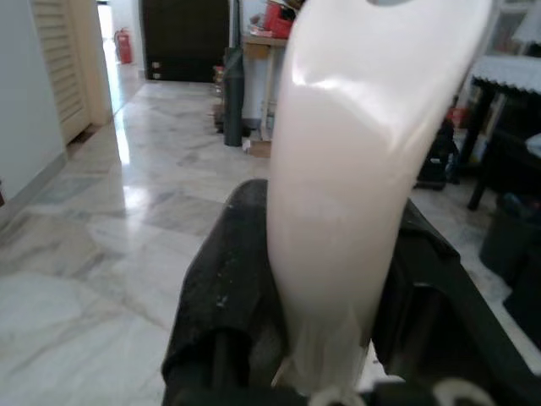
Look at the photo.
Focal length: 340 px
Query: Would you say the surface at (115, 273) sits under 2000 mm away from the camera? Write 1 for yes and 0 for no.
Result: 1
Query: Not the pixel distance, the real one: how far is the surface at (317, 384) from the surface at (87, 303) in millimeters? Leave out the unit.
Result: 1153
Query: Taking 400 mm as the threshold, is the surface at (111, 357) beyond it from the camera? Write 1 for yes and 0 for no.
Result: 1
Query: Which lies at the greater depth: the surface at (92, 331) or the surface at (317, 384)?
Result: surface at (92, 331)
Query: Along the camera's optical axis, how much farther is the surface at (87, 303) than the surface at (148, 383) in millimeters? Leave out the unit.
Result: 183
